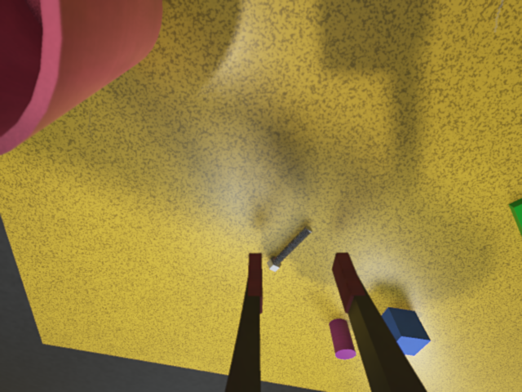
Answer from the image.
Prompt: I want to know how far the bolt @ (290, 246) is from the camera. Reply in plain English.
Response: Its depth is about 0.175 meters.

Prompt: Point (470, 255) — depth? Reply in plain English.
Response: The depth is 0.184 meters.

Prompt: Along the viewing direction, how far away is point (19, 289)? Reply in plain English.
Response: Roughly 1.739 meters from the viewpoint.

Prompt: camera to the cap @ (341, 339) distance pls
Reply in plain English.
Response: Depth: 0.215 meters.

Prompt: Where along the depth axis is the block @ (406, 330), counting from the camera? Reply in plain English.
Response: The camera is 0.203 meters from the block @ (406, 330).

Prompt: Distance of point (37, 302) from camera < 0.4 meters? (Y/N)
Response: Y.

